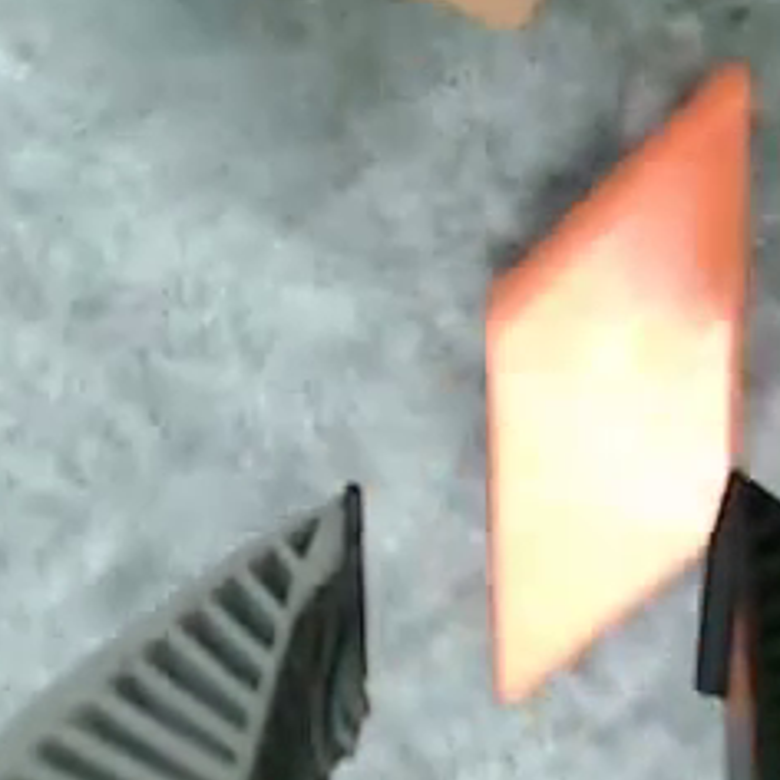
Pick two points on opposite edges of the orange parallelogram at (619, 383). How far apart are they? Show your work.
Physical span ≈ 2.6 cm
Opposite edges: (487, 383), (745, 383)
Apparent span = 745 - 487 = 258 px
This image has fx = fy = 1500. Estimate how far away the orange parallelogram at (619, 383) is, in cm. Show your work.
Depth = focal length · physical span / apparent span = 1500 · 2.6 / 258 = 15.1 cm
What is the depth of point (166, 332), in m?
0.158
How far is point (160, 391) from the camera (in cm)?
16.1
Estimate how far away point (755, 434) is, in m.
0.160
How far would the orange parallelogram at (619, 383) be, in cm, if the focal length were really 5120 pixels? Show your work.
Depth = focal length · physical span / apparent span = 5120 · 2.6 / 258 = 51.6 cm
